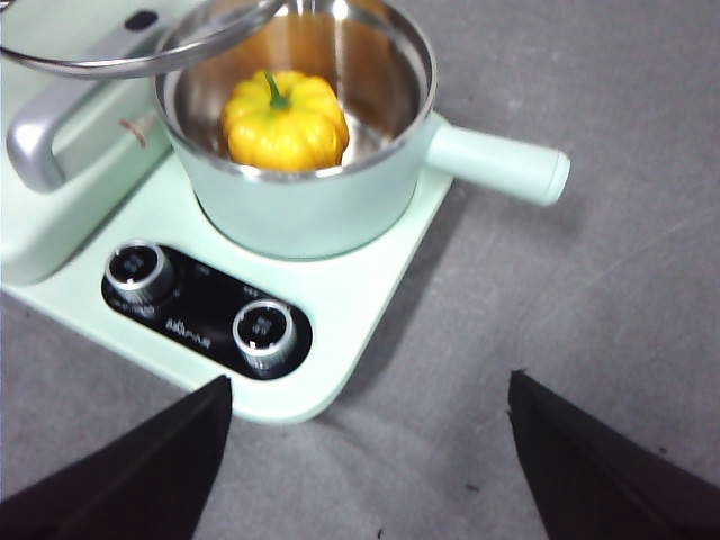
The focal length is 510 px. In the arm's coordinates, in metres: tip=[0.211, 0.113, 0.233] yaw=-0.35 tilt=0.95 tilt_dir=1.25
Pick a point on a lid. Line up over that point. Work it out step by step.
Lid: pixel (214, 30)
Going straight down, the gripper lands at: (378, 515)
Offset right in the picture ≈ -0.097 m
Offset up in the picture ≈ 0.246 m
Picture right, in the arm's axes = (cos(yaw), sin(yaw)) = (cos(-0.35), sin(-0.35)) = (0.939, -0.343)
Picture up, in the arm's axes = (-sin(yaw), cos(yaw)) = (0.343, 0.939)
Move = offset right · picture right + offset up · picture up = -0.097 · (0.939, -0.343) + 0.246 · (0.343, 0.939) = (-0.007, 0.264) m
Target = tip + move = (0.211, 0.113) + (-0.007, 0.264) = (0.204, 0.377) m
Distance to move = √((-0.007)² + 0.264²) = 0.264 m
Lined up before moving (within 0.02 m)? 0.264 ≥ 0.02, so no
